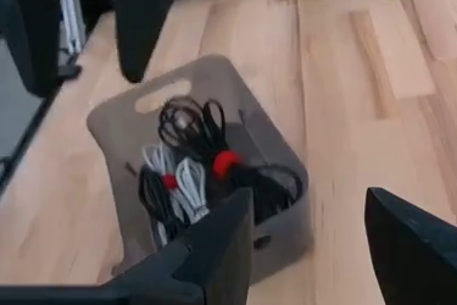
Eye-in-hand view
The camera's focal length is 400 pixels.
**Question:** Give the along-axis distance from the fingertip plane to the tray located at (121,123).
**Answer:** 0.253 m

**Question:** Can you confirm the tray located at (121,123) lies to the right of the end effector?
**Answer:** no

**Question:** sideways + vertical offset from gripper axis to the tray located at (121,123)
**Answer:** left 0.158 m; down 0.063 m

